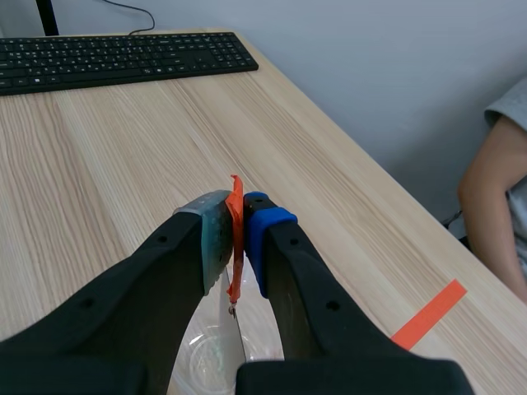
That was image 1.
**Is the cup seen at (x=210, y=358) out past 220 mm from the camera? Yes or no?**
yes

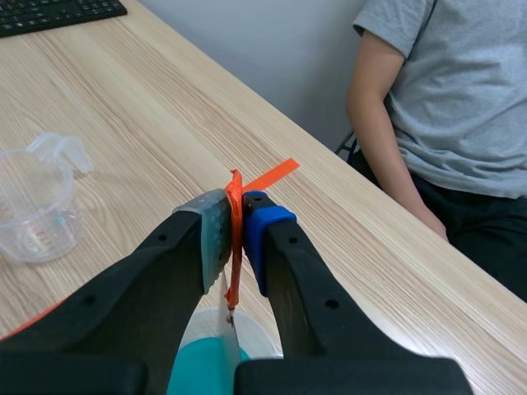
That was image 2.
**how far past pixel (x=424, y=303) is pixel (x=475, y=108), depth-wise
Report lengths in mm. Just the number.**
265

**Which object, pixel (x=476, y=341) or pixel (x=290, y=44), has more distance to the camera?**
pixel (x=290, y=44)

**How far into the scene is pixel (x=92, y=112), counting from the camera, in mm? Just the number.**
471

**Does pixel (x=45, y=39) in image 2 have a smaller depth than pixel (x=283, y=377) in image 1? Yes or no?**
no

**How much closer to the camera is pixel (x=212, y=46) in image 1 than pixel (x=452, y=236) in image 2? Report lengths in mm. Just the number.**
96

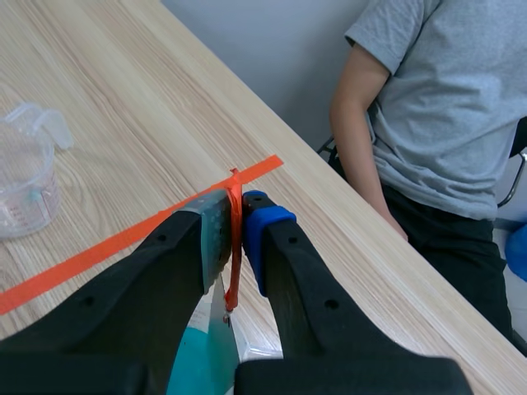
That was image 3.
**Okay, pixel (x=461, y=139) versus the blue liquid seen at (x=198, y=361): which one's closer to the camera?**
blue liquid seen at (x=198, y=361)

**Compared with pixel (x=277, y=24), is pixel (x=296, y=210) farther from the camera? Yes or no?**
no

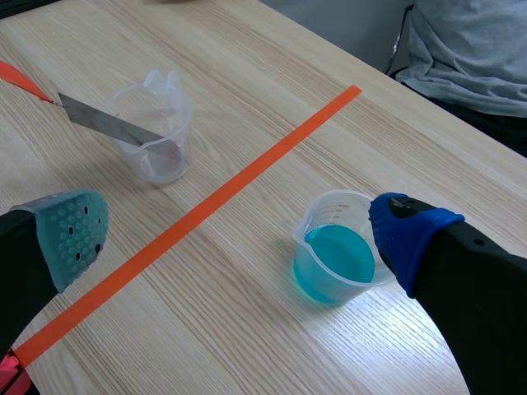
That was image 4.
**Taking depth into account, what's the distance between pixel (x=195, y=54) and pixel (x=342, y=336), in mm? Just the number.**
462

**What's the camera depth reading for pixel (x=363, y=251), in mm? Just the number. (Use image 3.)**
425

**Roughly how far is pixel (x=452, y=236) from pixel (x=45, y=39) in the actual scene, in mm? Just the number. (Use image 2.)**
880

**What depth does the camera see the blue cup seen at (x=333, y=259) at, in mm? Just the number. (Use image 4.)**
338

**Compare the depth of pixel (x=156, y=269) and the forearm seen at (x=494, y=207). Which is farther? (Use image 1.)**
forearm seen at (x=494, y=207)

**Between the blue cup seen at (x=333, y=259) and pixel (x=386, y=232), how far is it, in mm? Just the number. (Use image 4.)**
242

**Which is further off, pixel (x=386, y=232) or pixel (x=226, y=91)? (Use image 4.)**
pixel (x=226, y=91)

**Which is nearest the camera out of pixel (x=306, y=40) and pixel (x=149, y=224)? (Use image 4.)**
pixel (x=149, y=224)

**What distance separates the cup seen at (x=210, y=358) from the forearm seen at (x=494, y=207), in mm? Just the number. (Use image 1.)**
624

